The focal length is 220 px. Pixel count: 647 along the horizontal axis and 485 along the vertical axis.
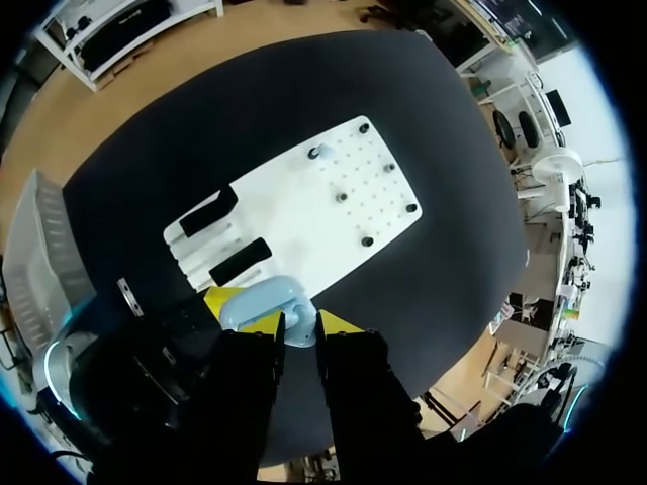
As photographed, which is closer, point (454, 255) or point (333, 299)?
point (333, 299)

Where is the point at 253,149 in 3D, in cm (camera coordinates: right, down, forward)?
(-6.6, -10.2, 23.0)

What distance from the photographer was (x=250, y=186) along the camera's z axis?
0.23m

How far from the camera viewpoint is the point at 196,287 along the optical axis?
0.699ft

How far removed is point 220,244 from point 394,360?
292mm

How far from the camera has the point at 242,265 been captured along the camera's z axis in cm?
20.7

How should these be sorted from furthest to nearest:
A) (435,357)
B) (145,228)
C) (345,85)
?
(435,357), (345,85), (145,228)

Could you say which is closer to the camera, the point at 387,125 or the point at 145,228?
the point at 145,228

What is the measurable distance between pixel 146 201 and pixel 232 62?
23.3 centimetres

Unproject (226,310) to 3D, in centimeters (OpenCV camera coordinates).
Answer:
(-4.3, 3.9, 10.0)

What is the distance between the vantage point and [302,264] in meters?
0.24

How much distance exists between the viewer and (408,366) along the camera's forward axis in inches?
10.75

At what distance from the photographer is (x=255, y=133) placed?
0.755ft

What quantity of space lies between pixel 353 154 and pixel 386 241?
117 millimetres

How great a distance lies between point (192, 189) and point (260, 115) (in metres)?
0.12

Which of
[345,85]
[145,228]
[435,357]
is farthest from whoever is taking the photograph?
[435,357]

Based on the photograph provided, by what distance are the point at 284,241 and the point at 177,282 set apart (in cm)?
13.8

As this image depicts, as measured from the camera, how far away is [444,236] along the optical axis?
0.917 ft

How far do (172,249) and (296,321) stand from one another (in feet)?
0.60

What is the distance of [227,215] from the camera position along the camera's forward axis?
0.724ft

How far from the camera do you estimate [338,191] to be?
0.802 ft

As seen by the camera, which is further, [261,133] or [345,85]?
[345,85]

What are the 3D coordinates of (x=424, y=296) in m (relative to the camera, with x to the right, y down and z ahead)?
(0.167, 0.088, 0.273)
